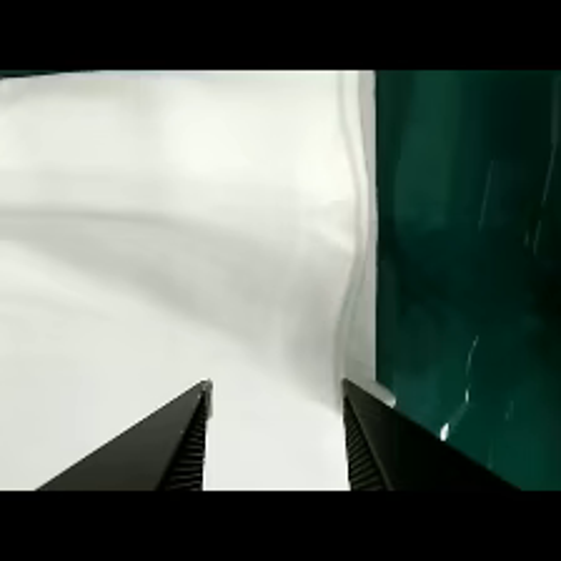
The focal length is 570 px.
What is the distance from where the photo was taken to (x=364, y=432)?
148 millimetres

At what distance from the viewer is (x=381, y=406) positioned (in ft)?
0.493

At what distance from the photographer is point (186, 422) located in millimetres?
137

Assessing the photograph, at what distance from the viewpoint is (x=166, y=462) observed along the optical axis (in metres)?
0.122

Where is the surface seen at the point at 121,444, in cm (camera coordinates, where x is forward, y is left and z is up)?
(12.3, 2.6, -2.8)

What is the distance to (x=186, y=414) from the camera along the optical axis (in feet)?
0.461

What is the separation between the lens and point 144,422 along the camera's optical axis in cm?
13.5

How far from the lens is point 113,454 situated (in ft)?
0.384

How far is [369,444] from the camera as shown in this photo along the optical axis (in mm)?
144

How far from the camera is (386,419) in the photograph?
14.2 cm

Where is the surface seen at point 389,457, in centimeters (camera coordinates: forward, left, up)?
(13.2, -3.4, -3.4)
